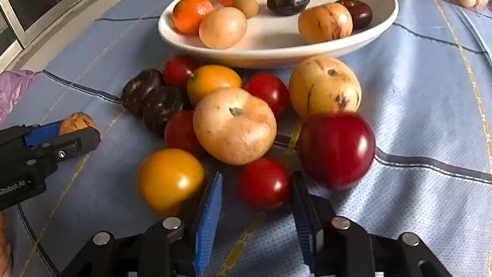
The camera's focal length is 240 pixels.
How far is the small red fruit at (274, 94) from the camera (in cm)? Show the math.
Physical span ≈ 3.0 cm
Edges: (252, 76), (288, 106)
Span in pixels = √((288 − 252)² + (106 − 76)²) = 47 px
Distance = focal length × physical span / span in pixels = 240 × 3.0 / 47 = 15.3 cm
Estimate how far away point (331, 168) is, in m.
0.102
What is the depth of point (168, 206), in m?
0.104
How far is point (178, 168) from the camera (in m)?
0.108
